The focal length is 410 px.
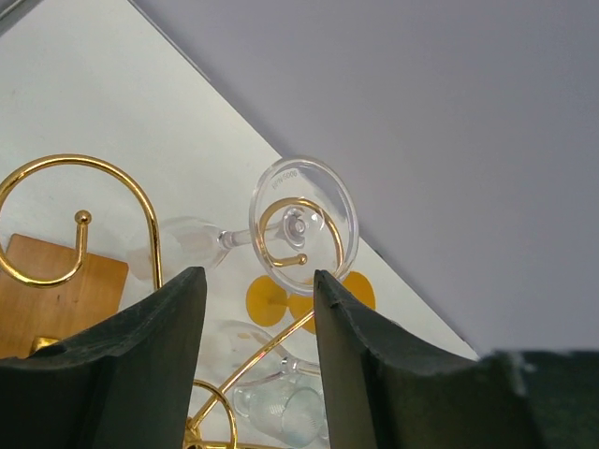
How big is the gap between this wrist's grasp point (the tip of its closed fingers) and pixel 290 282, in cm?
4.9

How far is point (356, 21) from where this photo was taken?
1.354ft

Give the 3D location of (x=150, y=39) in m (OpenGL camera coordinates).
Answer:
(-0.195, 0.240, -0.515)

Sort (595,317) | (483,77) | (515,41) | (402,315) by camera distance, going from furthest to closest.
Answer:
(402,315), (595,317), (483,77), (515,41)

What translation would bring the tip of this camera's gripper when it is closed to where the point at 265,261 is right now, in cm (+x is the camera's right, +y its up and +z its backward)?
(-0.1, 0.1, -4.4)

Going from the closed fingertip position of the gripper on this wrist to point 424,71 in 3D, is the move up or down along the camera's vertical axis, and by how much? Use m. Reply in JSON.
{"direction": "up", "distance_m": 0.178}

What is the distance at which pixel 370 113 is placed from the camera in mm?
509

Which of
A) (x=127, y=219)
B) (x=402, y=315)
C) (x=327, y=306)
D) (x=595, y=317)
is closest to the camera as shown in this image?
(x=327, y=306)

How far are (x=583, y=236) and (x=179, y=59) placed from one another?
575mm

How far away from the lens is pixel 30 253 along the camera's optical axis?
1.267 feet

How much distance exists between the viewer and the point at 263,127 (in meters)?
0.612

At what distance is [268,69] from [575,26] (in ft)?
1.042

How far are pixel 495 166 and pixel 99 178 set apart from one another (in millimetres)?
469

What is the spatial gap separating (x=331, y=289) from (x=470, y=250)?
1.983ft

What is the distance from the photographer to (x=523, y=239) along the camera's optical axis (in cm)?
58.9

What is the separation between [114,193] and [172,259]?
10.8cm

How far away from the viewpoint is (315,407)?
1.616ft

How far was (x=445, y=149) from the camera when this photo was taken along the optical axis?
507mm

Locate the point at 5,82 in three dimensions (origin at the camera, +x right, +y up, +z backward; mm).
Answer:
(-309, 149, -402)

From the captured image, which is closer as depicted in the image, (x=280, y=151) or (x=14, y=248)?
(x=14, y=248)

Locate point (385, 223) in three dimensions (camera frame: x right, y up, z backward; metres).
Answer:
(0.143, 0.002, -0.697)

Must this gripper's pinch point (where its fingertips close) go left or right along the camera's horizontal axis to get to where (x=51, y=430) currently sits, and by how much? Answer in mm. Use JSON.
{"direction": "left", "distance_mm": 17}

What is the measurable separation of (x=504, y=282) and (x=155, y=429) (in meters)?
0.717

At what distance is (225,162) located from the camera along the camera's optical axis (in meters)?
0.571

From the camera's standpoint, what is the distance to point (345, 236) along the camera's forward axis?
216 millimetres

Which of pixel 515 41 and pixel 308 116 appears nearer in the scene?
pixel 515 41

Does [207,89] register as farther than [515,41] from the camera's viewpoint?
Yes
